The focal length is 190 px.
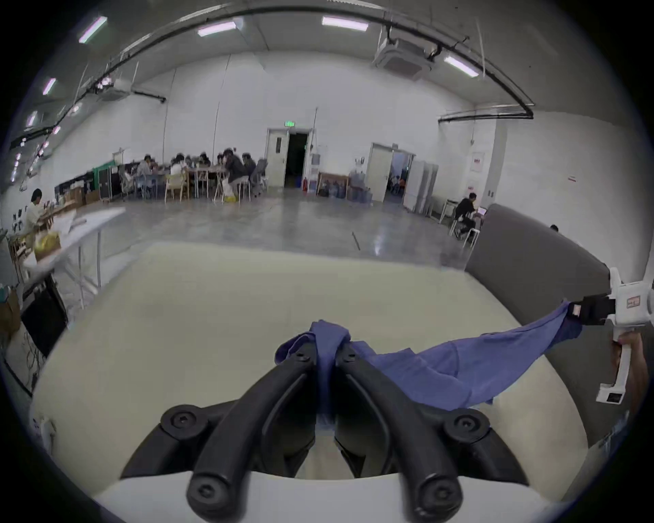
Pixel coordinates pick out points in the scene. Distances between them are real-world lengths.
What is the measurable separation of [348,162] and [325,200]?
199.1 cm

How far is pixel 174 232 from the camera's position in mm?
2170

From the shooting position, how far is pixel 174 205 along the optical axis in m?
3.42

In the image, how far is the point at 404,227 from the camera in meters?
4.12

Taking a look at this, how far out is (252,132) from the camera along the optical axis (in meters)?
5.33

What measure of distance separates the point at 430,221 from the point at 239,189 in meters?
5.56

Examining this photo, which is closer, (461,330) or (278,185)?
(461,330)

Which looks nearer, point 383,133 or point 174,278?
point 174,278

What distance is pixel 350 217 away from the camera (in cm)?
415.9

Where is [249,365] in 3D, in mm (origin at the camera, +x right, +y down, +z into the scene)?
(-187, 248, 400)

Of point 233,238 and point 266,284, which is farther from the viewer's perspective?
point 233,238

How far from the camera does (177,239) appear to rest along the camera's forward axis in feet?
6.58

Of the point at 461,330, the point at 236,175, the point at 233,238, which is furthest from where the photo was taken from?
the point at 236,175

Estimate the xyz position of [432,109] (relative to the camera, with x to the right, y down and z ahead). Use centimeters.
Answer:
(397.0, -580.2, 509.3)

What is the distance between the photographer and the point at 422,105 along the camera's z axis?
16.526 feet

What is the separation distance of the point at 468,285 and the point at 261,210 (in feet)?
11.78

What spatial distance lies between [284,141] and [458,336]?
7019mm

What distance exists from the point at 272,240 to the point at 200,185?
3.77 meters

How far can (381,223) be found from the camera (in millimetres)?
4109

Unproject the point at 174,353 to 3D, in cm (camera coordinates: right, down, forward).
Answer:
(-39.3, 23.6, 35.9)

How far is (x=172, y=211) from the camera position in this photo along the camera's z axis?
3.03m

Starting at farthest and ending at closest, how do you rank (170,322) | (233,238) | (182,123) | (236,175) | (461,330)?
(182,123) > (236,175) > (233,238) > (461,330) > (170,322)

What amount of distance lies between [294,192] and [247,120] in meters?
3.21
